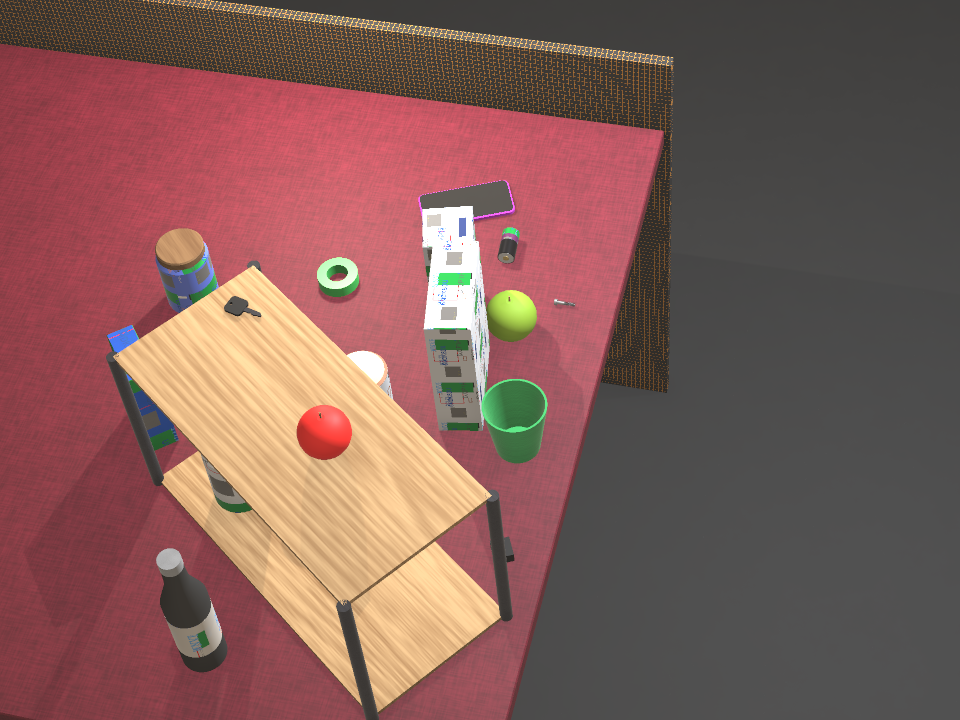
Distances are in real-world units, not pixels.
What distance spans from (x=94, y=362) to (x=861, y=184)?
1717mm

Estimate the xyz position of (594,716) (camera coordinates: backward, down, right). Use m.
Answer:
(-3.098, 0.589, 0.189)

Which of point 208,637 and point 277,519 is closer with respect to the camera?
point 277,519

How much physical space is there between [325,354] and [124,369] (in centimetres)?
25.5

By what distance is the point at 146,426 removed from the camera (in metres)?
2.588

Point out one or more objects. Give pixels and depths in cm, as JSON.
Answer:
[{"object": "battery", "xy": [508, 245], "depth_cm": 278.5}, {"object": "phone", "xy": [474, 195], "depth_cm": 287.5}]

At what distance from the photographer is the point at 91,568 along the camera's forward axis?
252.4 centimetres

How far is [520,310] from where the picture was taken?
2.660 meters

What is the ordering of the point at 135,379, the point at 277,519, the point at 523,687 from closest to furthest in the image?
the point at 277,519 < the point at 135,379 < the point at 523,687

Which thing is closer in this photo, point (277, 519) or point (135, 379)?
point (277, 519)

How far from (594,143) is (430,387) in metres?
0.526

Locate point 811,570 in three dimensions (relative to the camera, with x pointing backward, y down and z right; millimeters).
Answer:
(-3236, 363, 572)

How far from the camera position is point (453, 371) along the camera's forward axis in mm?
2509

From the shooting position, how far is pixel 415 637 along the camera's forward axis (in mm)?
2417

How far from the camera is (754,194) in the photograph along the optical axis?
377.0 cm

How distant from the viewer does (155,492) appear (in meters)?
2.592

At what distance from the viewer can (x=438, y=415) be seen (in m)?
2.592

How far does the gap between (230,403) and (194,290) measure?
1.490 feet
